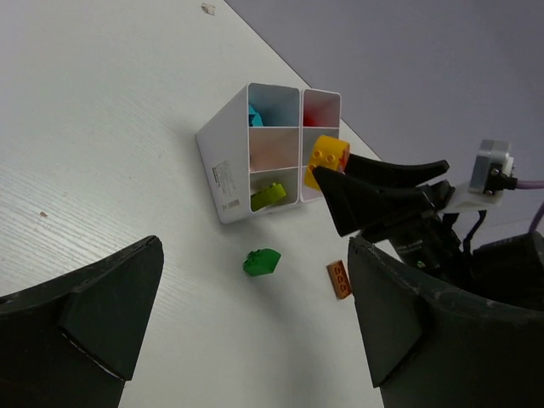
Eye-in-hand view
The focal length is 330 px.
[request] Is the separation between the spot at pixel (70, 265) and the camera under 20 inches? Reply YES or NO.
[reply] YES
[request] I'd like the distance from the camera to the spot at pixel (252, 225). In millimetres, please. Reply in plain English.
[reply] Relative to the camera, the spot at pixel (252, 225) sits at a depth of 511 millimetres.
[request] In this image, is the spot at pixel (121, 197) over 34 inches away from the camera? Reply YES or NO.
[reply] NO
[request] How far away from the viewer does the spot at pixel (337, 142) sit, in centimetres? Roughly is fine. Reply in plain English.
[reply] The spot at pixel (337, 142) lies at roughly 37 centimetres from the camera.
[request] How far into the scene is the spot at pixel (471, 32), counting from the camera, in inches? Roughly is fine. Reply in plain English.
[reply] The distance from the camera to the spot at pixel (471, 32) is 21 inches.
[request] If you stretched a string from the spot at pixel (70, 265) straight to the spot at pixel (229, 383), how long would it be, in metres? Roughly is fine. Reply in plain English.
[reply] The real-world distance between the spot at pixel (70, 265) and the spot at pixel (229, 383) is approximately 0.24 metres.
